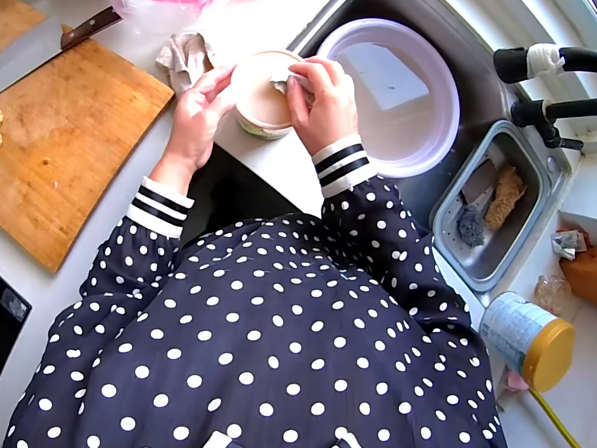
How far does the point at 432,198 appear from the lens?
0.85 metres

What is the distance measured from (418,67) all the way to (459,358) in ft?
2.12

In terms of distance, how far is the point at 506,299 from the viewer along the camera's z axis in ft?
1.97

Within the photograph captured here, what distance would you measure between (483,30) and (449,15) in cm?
7.4

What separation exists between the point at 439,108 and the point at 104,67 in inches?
26.27

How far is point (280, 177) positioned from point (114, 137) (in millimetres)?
255

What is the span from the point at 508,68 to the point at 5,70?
2.481 ft

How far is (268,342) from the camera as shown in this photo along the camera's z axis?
8.70 inches

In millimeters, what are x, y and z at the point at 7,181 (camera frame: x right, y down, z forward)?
(-468, -86, 417)

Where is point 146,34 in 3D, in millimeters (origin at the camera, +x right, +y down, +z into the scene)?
(-210, -295, 431)

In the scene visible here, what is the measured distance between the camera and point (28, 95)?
16.06 inches

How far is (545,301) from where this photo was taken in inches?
23.37

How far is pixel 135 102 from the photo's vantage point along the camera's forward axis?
1.449ft

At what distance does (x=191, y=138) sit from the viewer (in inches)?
13.65

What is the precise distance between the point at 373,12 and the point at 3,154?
89.0 cm

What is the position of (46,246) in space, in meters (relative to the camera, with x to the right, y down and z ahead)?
(-0.394, 0.028, 0.440)

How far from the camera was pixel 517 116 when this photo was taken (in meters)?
0.59

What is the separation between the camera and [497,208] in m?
0.69
